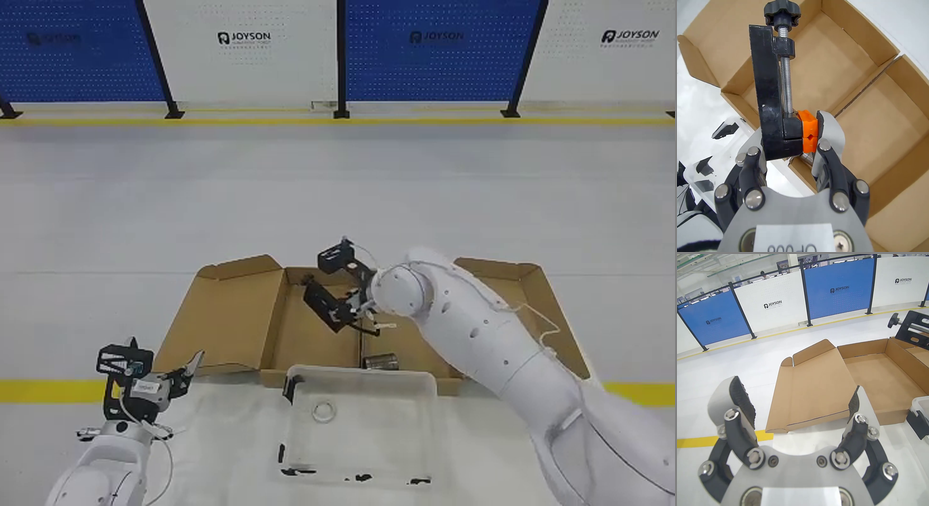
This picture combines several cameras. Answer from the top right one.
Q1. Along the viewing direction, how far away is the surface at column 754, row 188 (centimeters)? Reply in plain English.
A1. The camera sees the surface at column 754, row 188 at a depth of 6.3 cm.

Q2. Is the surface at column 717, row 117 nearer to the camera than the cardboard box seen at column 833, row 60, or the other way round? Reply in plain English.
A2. For the cardboard box seen at column 833, row 60 versus the surface at column 717, row 117, closer to the camera is the cardboard box seen at column 833, row 60.

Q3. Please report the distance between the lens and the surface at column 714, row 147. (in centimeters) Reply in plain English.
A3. In camera coordinates, the surface at column 714, row 147 has a depth of 32.8 cm.

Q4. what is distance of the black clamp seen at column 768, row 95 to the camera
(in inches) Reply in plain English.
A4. The black clamp seen at column 768, row 95 sits 3.5 in from the camera.

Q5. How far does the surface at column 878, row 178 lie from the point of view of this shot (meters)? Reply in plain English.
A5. The surface at column 878, row 178 has a depth from the camera of 0.299 m.

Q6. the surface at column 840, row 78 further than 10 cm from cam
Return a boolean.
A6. True

